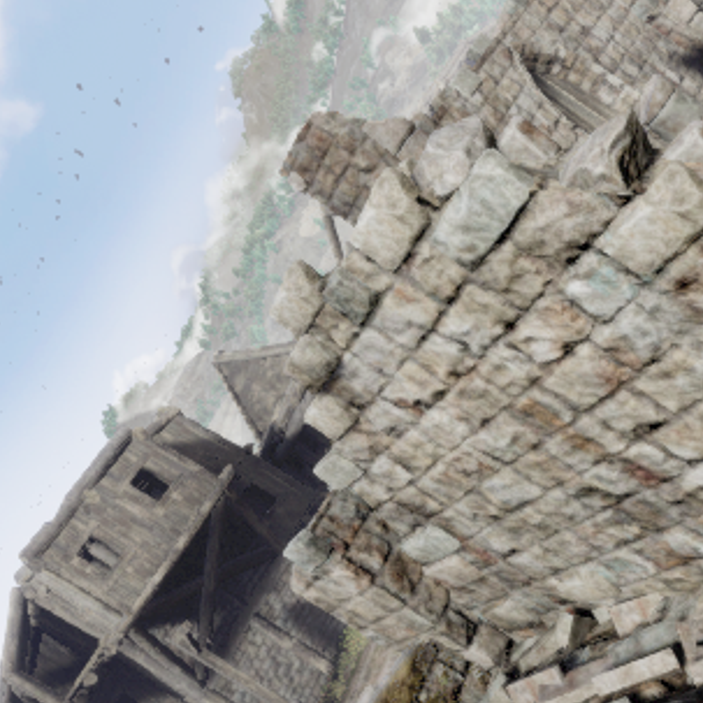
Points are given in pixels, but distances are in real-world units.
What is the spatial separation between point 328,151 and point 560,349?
7.23 m

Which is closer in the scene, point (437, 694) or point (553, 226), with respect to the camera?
point (553, 226)

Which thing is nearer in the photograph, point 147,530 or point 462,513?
point 462,513

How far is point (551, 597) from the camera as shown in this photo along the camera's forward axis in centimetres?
716

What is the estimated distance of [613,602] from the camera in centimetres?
673

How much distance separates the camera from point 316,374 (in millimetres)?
6285

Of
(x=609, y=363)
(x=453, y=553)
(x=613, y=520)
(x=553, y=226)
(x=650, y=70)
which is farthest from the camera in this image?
(x=650, y=70)

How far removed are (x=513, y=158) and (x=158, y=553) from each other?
16473mm

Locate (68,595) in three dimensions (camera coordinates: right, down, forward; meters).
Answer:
(-7.10, 6.12, 17.66)

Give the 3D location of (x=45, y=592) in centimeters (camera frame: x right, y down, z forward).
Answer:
(-806, 637, 1855)

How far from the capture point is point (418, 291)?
534 centimetres

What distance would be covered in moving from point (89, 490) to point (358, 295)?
15778mm

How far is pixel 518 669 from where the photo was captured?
7.59m

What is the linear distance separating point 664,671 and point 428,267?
140 inches

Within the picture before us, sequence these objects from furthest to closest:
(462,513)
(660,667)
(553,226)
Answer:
(462,513), (660,667), (553,226)

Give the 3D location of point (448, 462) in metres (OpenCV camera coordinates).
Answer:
(0.85, 1.01, 6.46)

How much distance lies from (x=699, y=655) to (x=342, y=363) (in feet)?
12.0

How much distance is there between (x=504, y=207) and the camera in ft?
14.9

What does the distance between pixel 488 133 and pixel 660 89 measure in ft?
22.2

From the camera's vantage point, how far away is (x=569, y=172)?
439 cm

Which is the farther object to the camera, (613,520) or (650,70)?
(650,70)

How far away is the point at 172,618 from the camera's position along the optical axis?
20.1 m

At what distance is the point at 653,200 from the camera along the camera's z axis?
4.15 m
